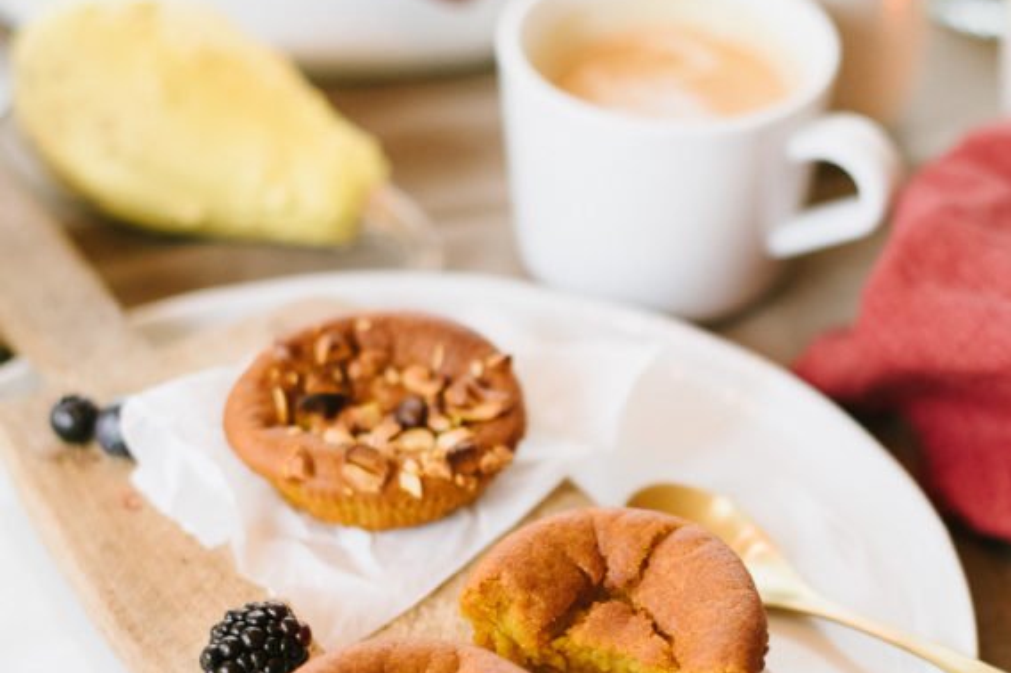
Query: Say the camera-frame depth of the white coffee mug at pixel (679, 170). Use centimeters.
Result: It's roughly 60.3 cm from the lens.
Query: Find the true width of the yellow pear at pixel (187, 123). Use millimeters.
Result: I'd put it at 60 mm.
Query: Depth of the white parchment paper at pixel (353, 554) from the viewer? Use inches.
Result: It's about 21.4 in away.
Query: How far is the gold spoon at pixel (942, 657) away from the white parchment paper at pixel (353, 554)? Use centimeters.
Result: It comes to 13.9 cm.
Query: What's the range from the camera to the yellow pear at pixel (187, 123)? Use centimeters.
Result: It's 62.2 cm away.
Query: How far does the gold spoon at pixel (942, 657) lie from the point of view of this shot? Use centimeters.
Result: The depth is 51.4 cm.
